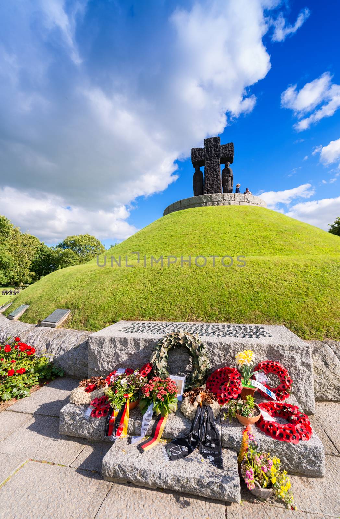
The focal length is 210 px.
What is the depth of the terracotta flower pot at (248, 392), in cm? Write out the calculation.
Edge pixels: (240, 398), (257, 388)
Real span ≈ 37.2 cm
Span in pixels = √((257 − 240)² + (398 − 388)²) = 20 px
Distance = focal length × real span ÷ span in pixels = 210 × 37.2 ÷ 20 = 390.6 cm
